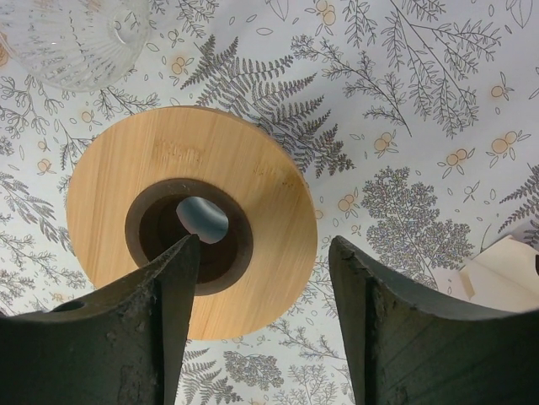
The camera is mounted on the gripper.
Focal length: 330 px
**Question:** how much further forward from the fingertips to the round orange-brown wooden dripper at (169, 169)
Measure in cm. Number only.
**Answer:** 2.2

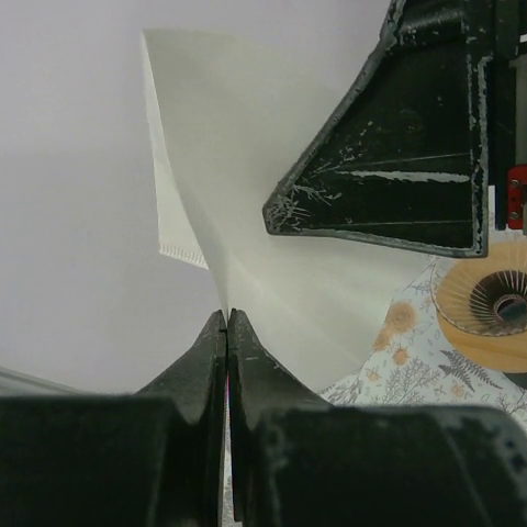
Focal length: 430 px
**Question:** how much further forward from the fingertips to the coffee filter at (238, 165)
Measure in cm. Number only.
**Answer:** 6.0

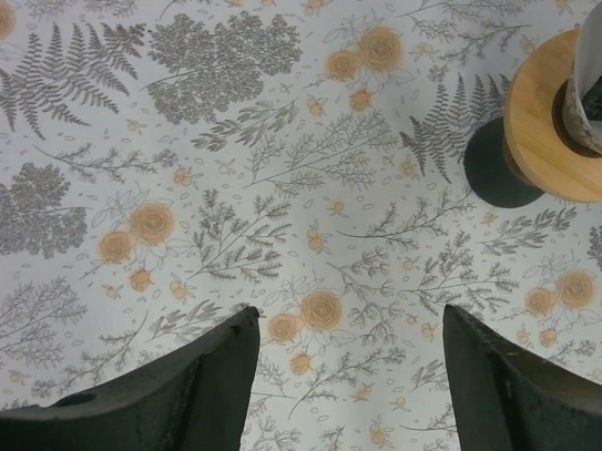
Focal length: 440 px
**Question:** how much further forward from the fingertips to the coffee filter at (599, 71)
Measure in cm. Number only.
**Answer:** 16.8

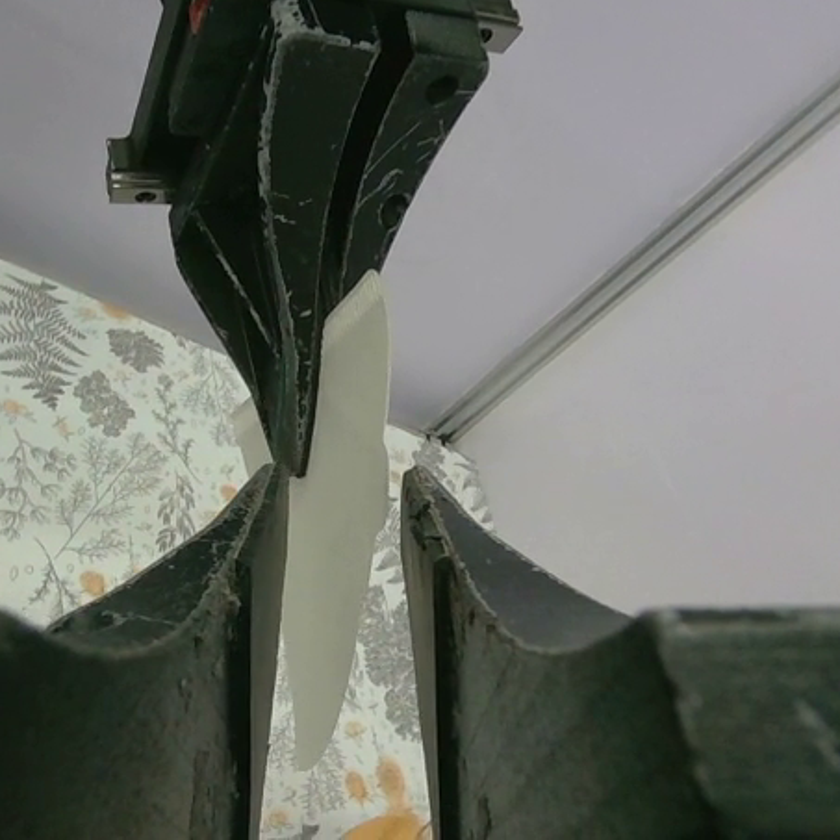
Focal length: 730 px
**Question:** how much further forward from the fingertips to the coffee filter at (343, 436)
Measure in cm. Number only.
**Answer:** 3.6

